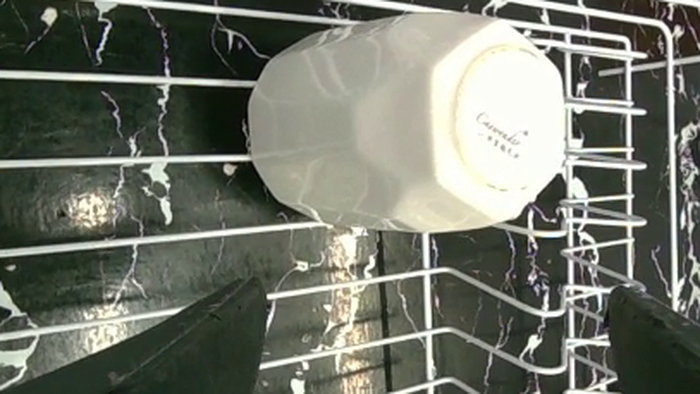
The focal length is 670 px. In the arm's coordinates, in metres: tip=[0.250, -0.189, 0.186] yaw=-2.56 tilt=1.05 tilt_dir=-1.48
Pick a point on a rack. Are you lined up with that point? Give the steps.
Rack: at (580, 24)
Spot straight below the gripper: (183, 252)
Error right in the picture ≈ 0.253 m
Error up in the picture ≈ 0.143 m
Picture right, in the arm's axes = (cos(yaw), sin(yaw)) = (cos(-2.56), sin(-2.56)) = (-0.836, -0.549)
Picture up, in the arm's axes = (-sin(yaw), cos(yaw)) = (0.549, -0.836)
Move = error right × picture right + error up × picture up = 0.253 × (-0.836, -0.549) + 0.143 × (0.549, -0.836) = (-0.133, -0.258) m
Goal = tip + move = (0.250, -0.189) + (-0.133, -0.258) = (0.117, -0.447) m
Length of the move = √((-0.133)² + (-0.258)²) = 0.290 m
Lined up (within 0.02 m)? 0.290 ≥ 0.02, so no
